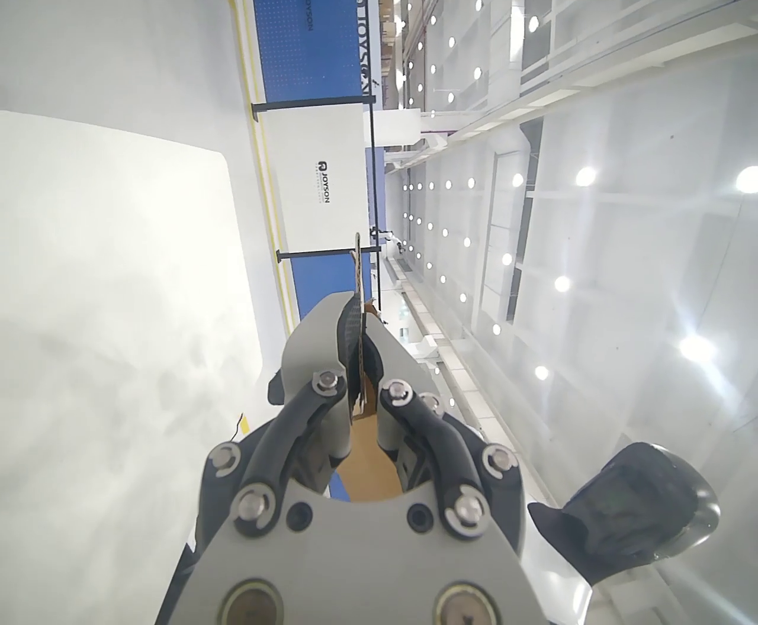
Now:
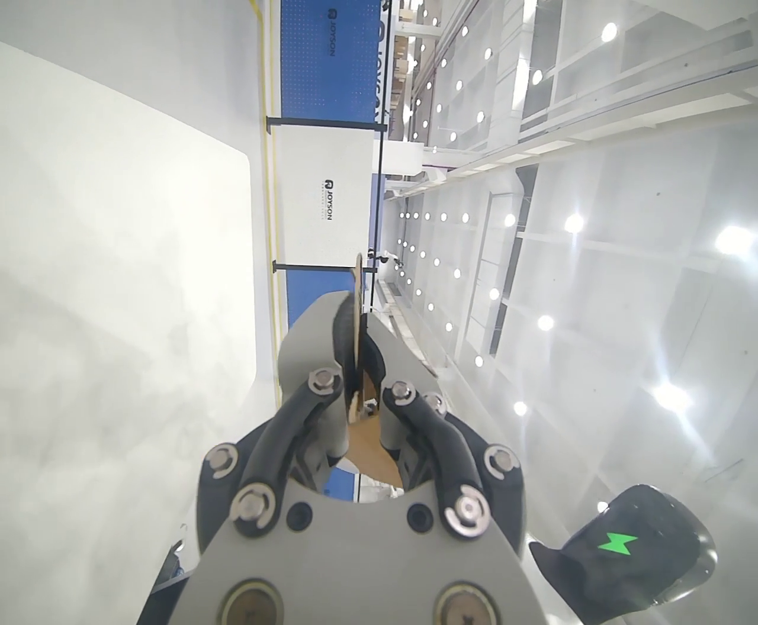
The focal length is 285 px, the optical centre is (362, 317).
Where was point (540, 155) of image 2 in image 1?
[544, 107]
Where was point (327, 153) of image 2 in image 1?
[318, 134]
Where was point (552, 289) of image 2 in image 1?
[567, 248]
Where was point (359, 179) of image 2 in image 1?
[353, 156]
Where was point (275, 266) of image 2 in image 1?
[279, 256]
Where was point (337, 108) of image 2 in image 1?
[322, 85]
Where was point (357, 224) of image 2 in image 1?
[357, 204]
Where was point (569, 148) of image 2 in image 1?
[574, 96]
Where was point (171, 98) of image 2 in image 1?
[152, 102]
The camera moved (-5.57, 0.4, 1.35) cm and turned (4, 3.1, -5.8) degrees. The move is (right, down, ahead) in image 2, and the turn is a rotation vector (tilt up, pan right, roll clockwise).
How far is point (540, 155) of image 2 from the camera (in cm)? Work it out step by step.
Match in image 1: (544, 107)
Lens distortion: too large to triangulate
Depth ~ 484.3 cm
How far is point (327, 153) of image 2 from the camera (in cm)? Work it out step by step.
Match in image 1: (318, 134)
Lens distortion: small
Without the rotation = (318, 134) rotated by (-4, -3.1, 5.8) degrees = (321, 156)
Shift in x = 321 - 327 = -6 px, too small to triangulate
Depth ~ 279.7 cm
